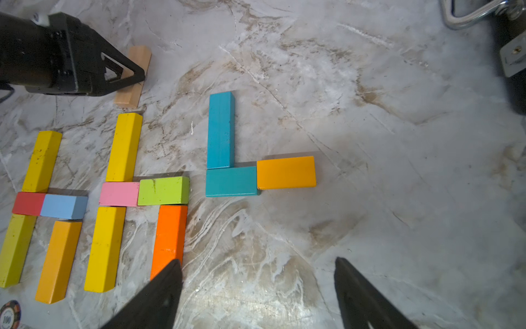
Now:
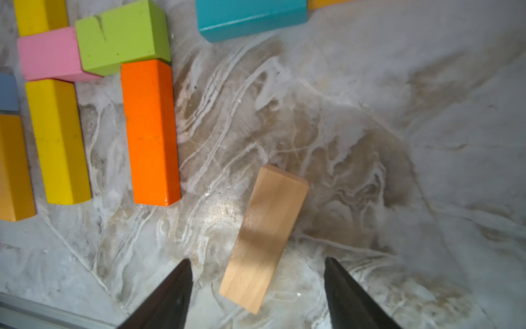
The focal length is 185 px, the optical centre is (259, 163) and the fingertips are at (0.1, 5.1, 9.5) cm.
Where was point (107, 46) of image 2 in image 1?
[155, 195]
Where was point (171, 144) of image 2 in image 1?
[179, 253]
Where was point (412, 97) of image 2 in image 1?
[312, 240]
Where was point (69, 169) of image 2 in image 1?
[108, 265]
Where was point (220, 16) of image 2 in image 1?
[217, 191]
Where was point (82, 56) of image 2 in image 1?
[139, 198]
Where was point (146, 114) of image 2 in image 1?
[169, 235]
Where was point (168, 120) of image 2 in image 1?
[181, 238]
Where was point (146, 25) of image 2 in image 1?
[179, 188]
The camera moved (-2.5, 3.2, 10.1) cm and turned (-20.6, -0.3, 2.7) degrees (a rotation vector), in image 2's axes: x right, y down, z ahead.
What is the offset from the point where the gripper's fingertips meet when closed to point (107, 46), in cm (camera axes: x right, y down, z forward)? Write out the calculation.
Match in image 1: (155, 195)
Lens distortion: small, but non-square pixels can throw off triangulation
Depth by eye ≈ 11.9 cm
Right of the camera ≈ -9.8 cm
Down from the camera ≈ -7.0 cm
From the fingertips = (right, down, depth) − fingertips = (-9.8, -7.0, 11.9) − (0.1, 5.1, 9.5) = (-9.9, -12.1, 2.4) cm
If I closed now, would that point be between the fingertips? no
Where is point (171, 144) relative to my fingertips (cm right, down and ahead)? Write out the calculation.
Match in image 1: (179, 253)
Lens distortion: small, but non-square pixels can throw off triangulation
Depth by eye ≈ 12.6 cm
Right of the camera = (x − centre x) × depth ÷ focal length = (171 − 259) × 12.6 ÷ 185 = -6.0 cm
Down from the camera = (y − centre y) × depth ÷ focal length = (144 − 163) × 12.6 ÷ 185 = -1.3 cm
From the fingertips = (right, down, depth) − fingertips = (-6.0, -1.3, 12.6) − (0.1, 5.1, 9.5) = (-6.1, -6.4, 3.1) cm
If I closed now, would that point be between the fingertips? no
